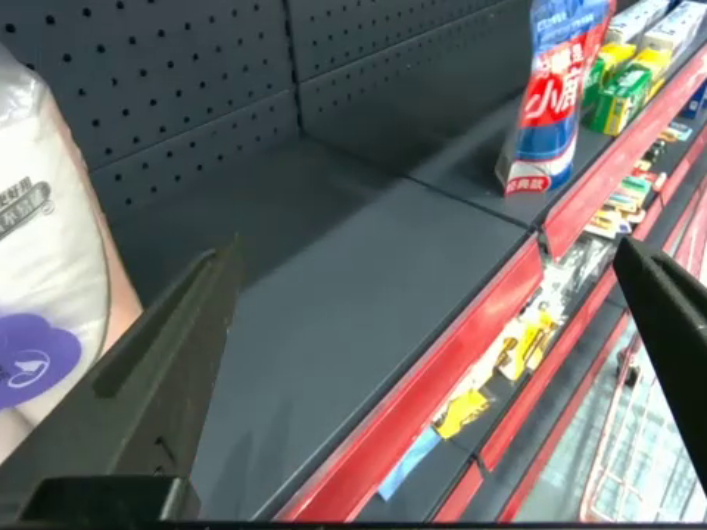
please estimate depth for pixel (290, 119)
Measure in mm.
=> 600mm.
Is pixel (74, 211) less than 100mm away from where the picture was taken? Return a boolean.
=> False
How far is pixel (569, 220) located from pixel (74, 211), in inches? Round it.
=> 16in.
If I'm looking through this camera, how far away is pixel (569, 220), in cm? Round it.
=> 46cm.
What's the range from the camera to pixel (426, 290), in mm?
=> 376mm.
